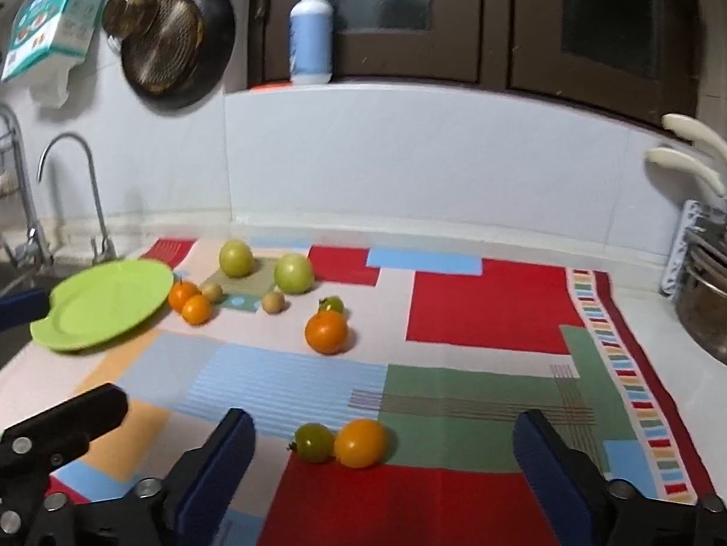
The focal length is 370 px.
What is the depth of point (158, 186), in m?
0.528
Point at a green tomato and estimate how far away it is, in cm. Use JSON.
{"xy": [313, 439], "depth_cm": 23.0}
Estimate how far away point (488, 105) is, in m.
0.414
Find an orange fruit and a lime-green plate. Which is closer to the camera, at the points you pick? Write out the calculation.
Orange fruit: at (327, 329), depth ≈ 32.7 cm
Lime-green plate: at (108, 299), depth ≈ 39.7 cm
Compare the depths: 32.7 < 39.7
Closer to the camera: orange fruit
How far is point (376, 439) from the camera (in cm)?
23.1
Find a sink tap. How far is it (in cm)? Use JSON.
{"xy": [104, 253], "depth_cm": 48.5}
